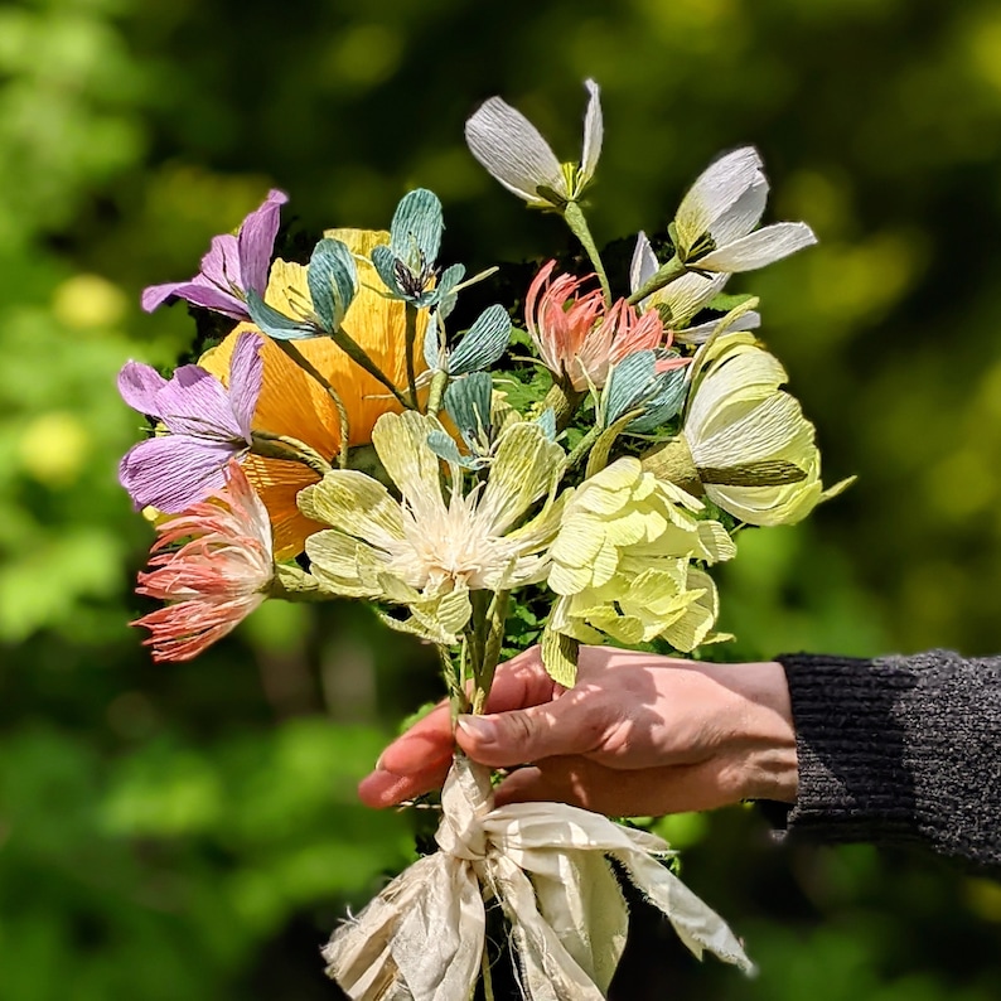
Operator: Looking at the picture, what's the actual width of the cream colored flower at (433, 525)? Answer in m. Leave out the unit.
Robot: 0.099
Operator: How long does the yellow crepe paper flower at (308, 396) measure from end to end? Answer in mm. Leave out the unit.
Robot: 140
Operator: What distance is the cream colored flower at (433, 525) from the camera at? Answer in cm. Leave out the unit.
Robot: 77.6
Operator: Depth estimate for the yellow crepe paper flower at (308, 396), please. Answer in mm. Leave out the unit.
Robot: 831
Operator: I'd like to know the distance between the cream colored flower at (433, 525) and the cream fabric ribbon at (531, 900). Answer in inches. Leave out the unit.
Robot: 6.4
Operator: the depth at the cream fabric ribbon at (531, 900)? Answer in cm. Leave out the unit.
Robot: 81.3
